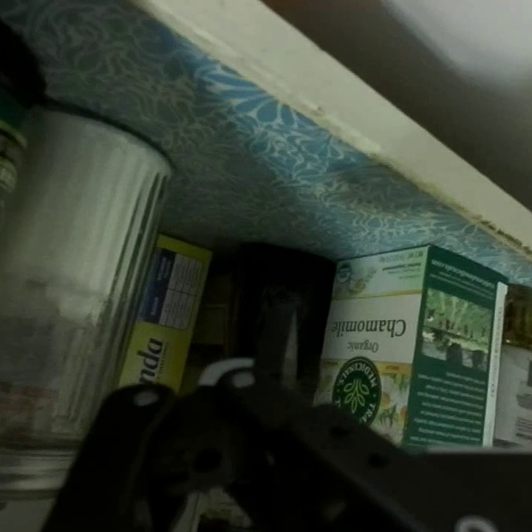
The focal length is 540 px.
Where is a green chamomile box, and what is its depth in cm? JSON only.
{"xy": [409, 366], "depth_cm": 27.2}
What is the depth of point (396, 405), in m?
0.272
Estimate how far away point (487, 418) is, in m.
0.300
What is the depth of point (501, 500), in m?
0.082
